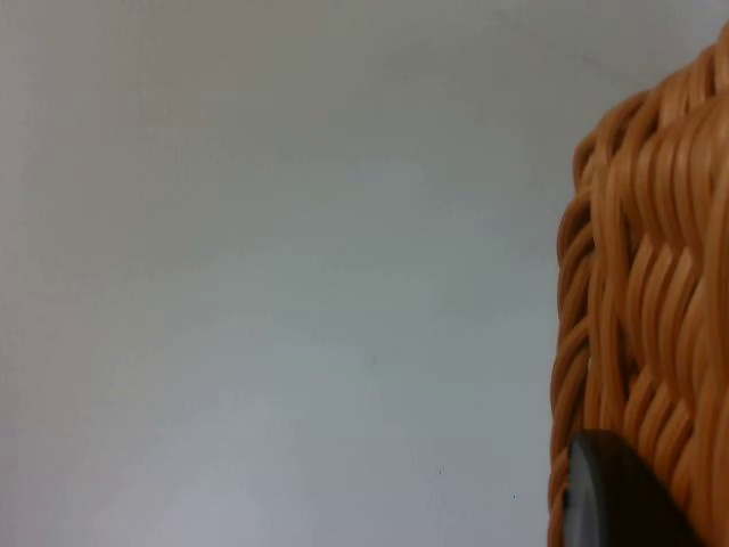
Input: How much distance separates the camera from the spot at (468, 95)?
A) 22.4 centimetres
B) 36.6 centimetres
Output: B
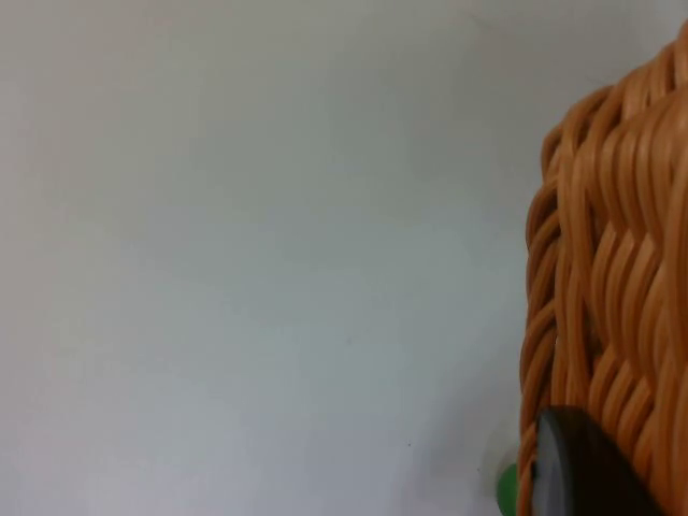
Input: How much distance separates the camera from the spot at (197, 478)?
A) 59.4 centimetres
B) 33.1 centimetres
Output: B
